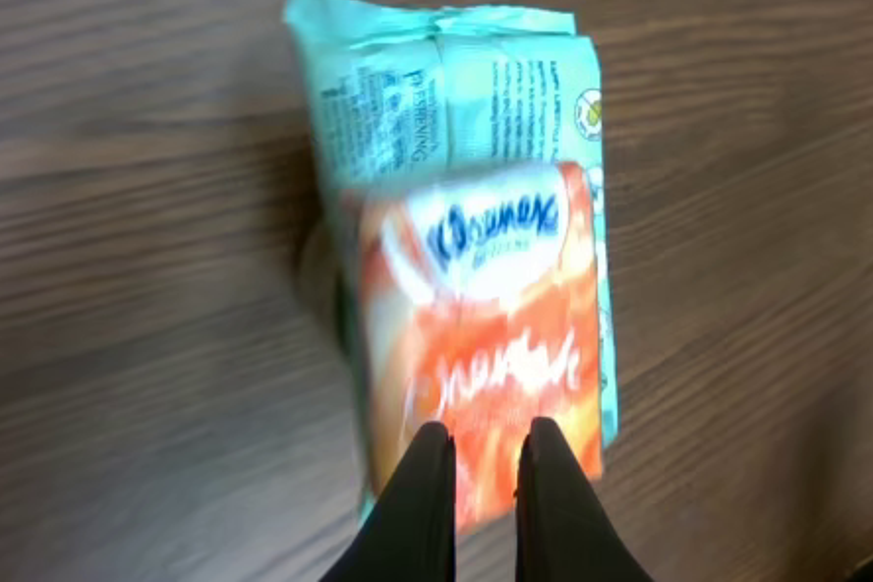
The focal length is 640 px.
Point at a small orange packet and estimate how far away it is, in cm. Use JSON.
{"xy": [478, 268], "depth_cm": 12.7}
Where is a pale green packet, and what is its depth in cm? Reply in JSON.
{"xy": [451, 87], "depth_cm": 14.4}
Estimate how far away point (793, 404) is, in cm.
37.5
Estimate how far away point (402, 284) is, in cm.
12.0
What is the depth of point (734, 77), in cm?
32.8
